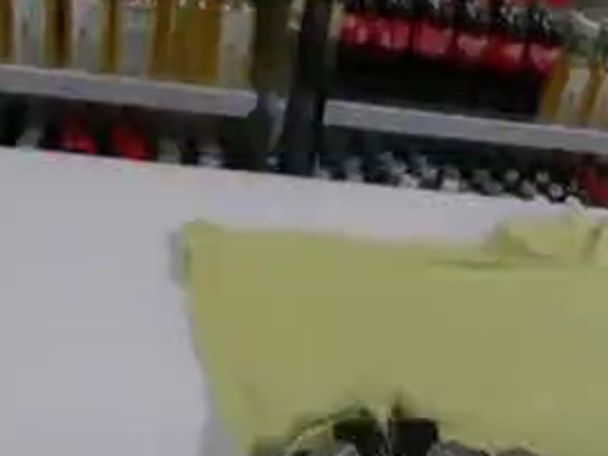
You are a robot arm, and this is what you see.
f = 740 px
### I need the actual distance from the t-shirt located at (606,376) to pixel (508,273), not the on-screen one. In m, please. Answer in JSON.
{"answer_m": 0.135}

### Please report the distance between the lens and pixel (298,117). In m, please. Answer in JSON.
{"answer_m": 1.110}

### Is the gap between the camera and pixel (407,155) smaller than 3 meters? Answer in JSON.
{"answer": true}

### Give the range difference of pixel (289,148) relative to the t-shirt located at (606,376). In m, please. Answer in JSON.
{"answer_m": 0.629}

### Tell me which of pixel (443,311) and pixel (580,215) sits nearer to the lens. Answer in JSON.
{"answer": "pixel (443,311)"}

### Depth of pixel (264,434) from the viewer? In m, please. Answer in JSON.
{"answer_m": 0.378}

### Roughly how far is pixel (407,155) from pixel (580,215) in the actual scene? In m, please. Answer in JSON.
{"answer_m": 0.723}

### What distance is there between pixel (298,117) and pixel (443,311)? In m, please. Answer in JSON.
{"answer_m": 0.632}

